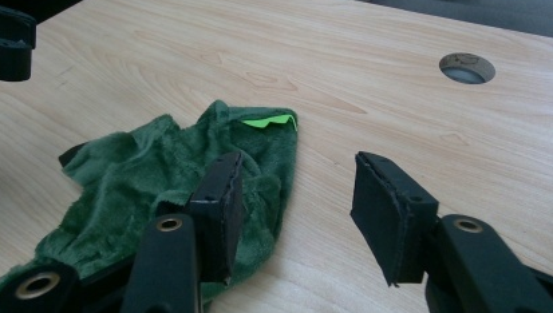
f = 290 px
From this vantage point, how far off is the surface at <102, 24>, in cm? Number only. 41
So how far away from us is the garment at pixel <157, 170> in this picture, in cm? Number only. 22
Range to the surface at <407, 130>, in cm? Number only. 25
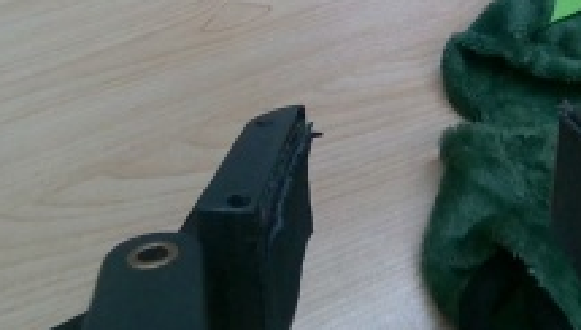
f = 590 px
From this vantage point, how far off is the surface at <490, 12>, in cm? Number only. 24
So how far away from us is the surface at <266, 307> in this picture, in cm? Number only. 8
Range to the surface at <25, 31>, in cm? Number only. 26
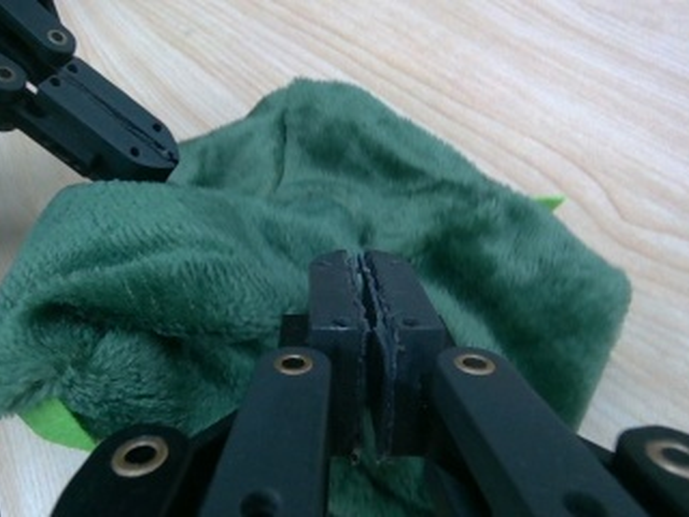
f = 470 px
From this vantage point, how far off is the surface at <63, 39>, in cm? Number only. 13
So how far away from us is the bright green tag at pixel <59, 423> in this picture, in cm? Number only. 9
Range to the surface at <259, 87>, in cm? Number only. 27
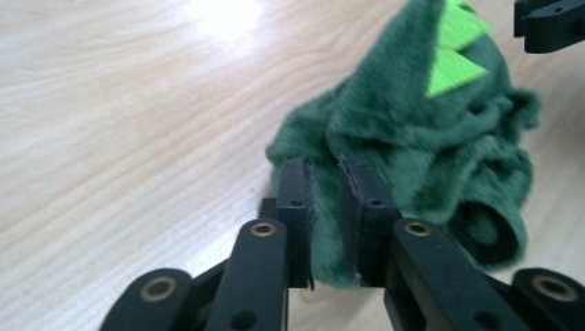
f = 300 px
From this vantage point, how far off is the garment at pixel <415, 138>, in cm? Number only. 14
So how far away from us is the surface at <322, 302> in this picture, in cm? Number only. 16
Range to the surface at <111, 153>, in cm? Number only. 18
